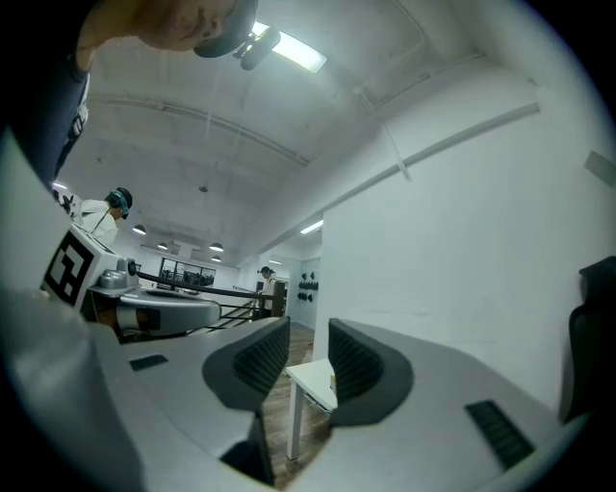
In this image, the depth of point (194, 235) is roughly 5.4 meters.
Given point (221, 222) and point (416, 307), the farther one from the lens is point (221, 222).
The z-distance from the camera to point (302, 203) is 2.2 meters.
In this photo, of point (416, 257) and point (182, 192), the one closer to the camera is point (416, 257).
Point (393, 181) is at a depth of 1.0 meters.
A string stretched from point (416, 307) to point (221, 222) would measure 6.1 meters.
